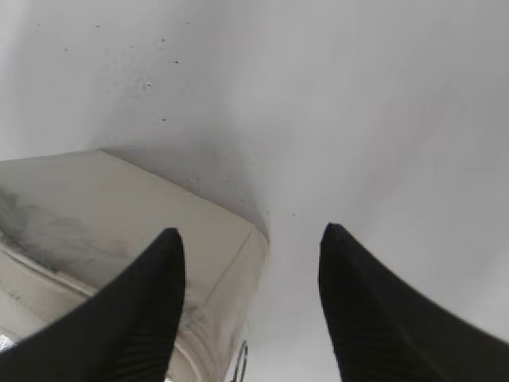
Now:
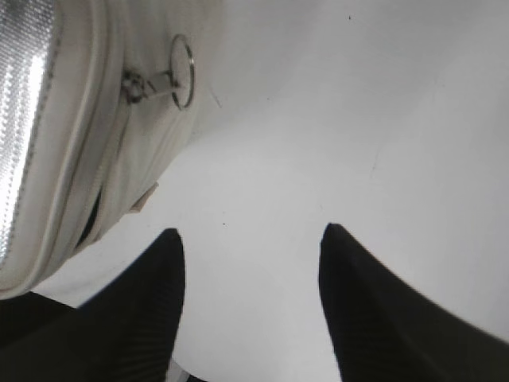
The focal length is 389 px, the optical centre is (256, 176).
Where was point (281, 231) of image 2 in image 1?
out of view
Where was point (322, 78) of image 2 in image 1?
hidden
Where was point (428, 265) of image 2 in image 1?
out of view
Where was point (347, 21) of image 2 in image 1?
hidden
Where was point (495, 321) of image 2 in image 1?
out of view
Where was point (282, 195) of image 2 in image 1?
out of view
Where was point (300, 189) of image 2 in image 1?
out of view
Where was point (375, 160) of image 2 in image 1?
out of view
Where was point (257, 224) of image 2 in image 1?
out of view
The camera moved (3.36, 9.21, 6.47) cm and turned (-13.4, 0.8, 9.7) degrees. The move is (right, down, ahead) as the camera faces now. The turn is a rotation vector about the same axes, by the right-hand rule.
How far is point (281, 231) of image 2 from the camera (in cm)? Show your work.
In image 1: out of view, so can't triangulate
Estimated depth ≈ 28.5 cm
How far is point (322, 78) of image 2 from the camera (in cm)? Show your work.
In image 1: hidden, so can't triangulate
Estimated depth ≈ 23.9 cm
